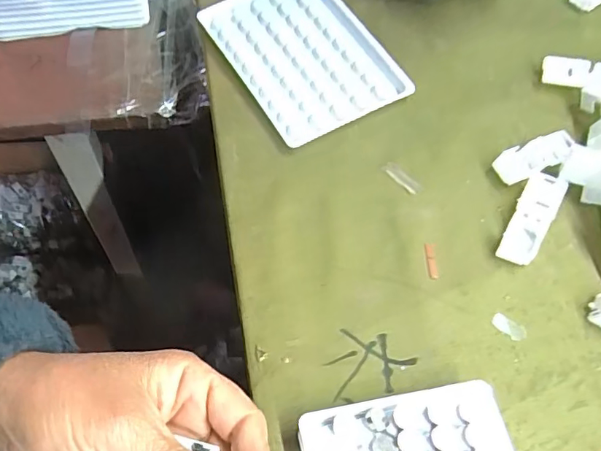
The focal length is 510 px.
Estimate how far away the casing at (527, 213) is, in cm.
29.0
